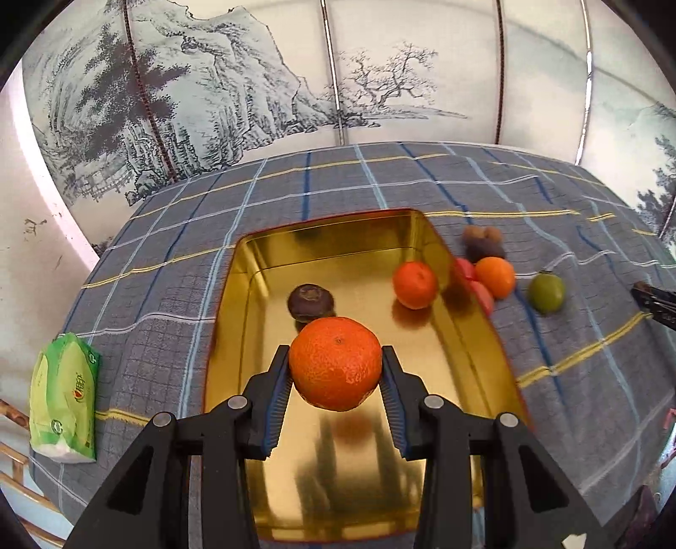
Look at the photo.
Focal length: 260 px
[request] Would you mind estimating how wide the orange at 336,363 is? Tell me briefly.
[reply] roughly 3.7 centimetres
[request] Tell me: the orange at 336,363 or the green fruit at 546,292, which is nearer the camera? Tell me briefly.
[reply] The orange is in front.
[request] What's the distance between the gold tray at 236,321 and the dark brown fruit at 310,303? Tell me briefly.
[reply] They're about 6.5 centimetres apart.
